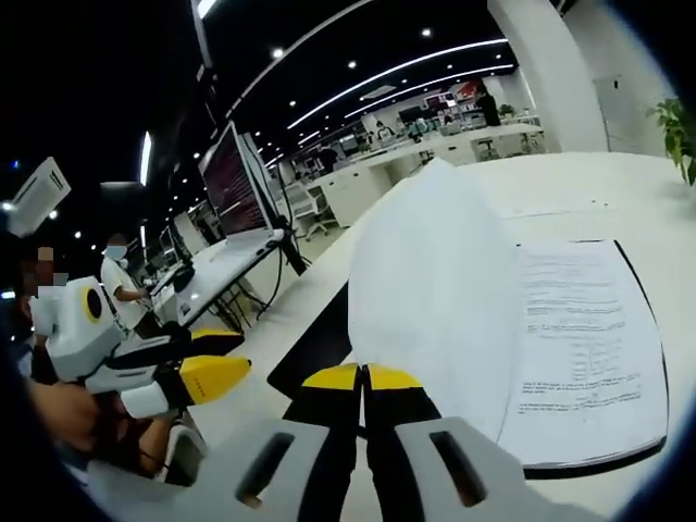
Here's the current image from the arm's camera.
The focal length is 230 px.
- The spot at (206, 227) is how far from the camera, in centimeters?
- 477.1 centimeters
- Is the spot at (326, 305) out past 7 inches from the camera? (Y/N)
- Y
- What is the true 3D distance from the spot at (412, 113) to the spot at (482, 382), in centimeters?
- 585.7 centimeters
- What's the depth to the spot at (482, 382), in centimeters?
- 16.0 centimeters
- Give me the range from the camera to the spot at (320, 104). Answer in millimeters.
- 4368 millimeters
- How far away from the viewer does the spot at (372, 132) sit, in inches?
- 207.6 inches
